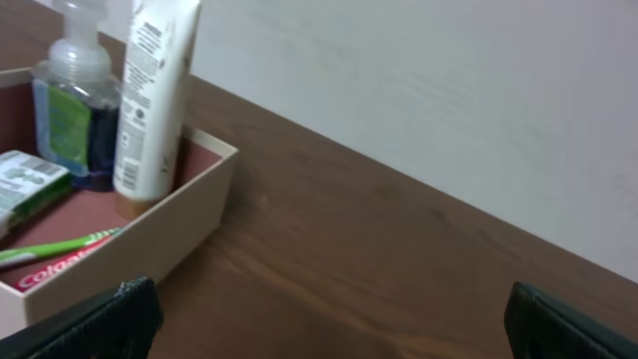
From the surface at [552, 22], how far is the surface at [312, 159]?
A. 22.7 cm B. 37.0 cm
B.
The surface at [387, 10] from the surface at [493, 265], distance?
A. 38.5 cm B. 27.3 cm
A.
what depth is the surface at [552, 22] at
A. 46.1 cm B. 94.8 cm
A.
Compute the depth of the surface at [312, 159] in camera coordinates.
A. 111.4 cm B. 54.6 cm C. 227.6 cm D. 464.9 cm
B.
